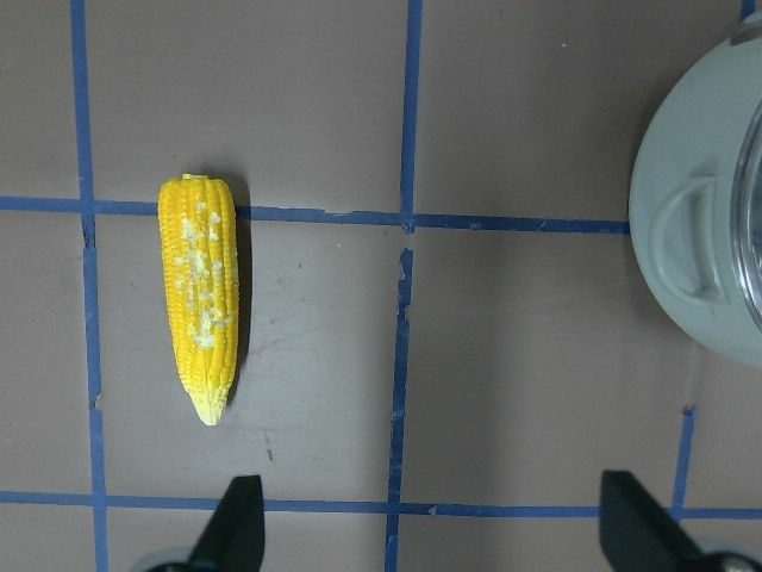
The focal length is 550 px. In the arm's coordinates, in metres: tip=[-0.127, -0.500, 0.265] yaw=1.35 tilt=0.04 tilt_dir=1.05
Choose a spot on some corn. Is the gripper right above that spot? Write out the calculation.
Corn: pixel (197, 213)
Going straight down, the gripper lands at: (389, 318)
Error right in the picture ≈ -0.128 m
Error up in the picture ≈ 0.082 m
Picture right, in the arm's axes = (cos(yaw), sin(yaw)) = (cos(1.35), sin(1.35)) = (0.219, 0.976)
Picture up, in the arm's axes = (-sin(yaw), cos(yaw)) = (-0.976, 0.219)
Move = error right × picture right + error up × picture up = -0.128 × (0.219, 0.976) + 0.082 × (-0.976, 0.219) = (-0.108, -0.107) m
Goal = tip + move = (-0.127, -0.500) + (-0.108, -0.107) = (-0.235, -0.607) m
Length of the move = √((-0.108)² + (-0.107)²) = 0.152 m
Lined up (within 0.02 m)? 0.152 ≥ 0.02, so no
